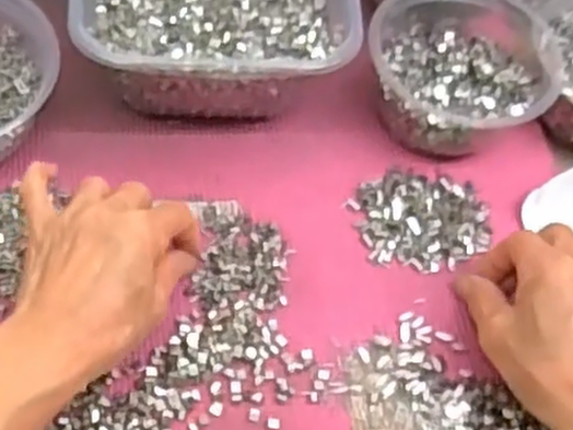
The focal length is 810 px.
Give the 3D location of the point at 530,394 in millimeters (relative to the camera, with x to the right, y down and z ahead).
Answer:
(117, 88, 410)

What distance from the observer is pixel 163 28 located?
52.0 cm

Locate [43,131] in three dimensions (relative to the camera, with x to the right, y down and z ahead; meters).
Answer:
(-0.157, -0.054, 0.513)

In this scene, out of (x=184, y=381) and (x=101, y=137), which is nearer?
(x=184, y=381)

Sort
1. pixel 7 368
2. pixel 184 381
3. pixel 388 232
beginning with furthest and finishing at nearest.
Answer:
pixel 388 232 → pixel 184 381 → pixel 7 368

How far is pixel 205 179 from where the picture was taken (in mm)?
513

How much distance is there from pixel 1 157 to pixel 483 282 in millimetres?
291

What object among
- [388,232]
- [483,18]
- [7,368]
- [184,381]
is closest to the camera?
[7,368]

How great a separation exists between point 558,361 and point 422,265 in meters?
0.11

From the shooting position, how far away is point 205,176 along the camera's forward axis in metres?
0.51

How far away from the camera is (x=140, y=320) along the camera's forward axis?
15.52 inches

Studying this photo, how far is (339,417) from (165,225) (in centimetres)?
14.0

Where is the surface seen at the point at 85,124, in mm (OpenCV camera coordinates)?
(-131, -59, 525)

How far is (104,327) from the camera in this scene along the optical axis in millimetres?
375

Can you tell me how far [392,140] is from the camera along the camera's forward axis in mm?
548

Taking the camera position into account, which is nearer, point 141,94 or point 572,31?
point 141,94

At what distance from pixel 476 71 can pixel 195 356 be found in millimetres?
268

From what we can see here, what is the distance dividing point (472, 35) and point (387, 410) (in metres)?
0.27

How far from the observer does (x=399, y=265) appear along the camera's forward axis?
49.9 cm

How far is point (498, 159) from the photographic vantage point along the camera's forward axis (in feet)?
1.84

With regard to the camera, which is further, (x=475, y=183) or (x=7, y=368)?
(x=475, y=183)

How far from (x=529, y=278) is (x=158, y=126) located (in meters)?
0.25

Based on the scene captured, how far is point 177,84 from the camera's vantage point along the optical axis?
494 millimetres
